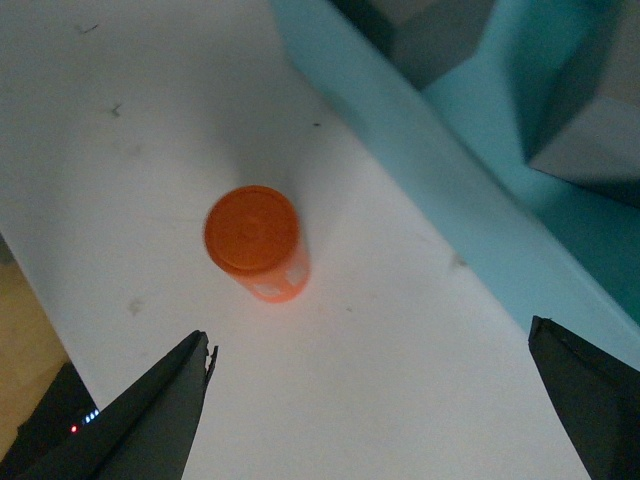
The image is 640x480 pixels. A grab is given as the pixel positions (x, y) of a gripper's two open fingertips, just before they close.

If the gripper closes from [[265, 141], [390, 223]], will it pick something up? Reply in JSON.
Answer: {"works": false, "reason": "misses"}

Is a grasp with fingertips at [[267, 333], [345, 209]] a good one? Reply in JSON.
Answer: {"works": false, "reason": "slips"}

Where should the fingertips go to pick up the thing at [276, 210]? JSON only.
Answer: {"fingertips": [[205, 279], [314, 214]]}

